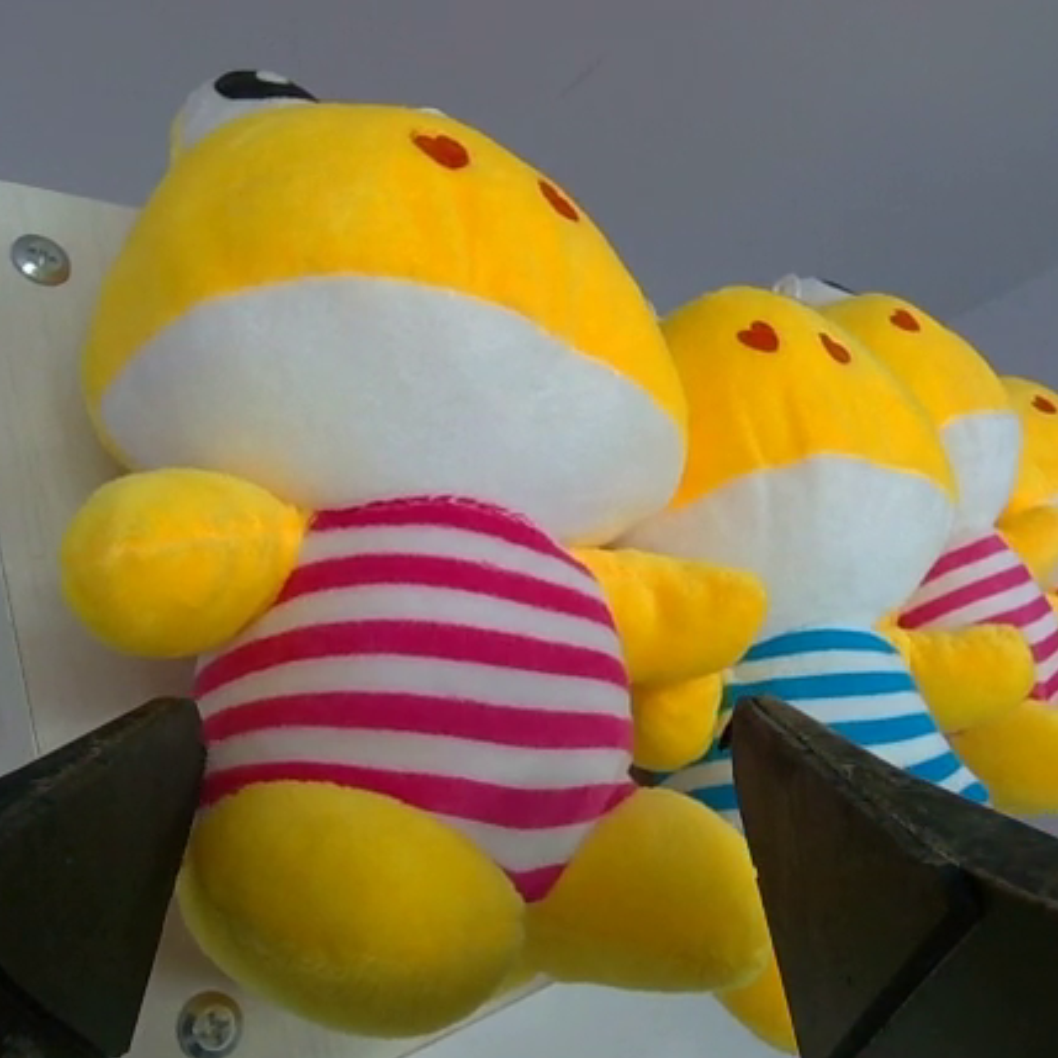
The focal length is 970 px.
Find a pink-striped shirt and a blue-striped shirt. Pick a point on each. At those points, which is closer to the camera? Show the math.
Pink-striped shirt: at (432, 664), depth ≈ 15.0 cm
Blue-striped shirt: at (844, 676), depth ≈ 23.0 cm
Compare the depths: 15.0 < 23.0
Closer: pink-striped shirt
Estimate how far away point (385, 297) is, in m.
0.157
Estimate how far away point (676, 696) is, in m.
0.214
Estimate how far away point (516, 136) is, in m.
0.464
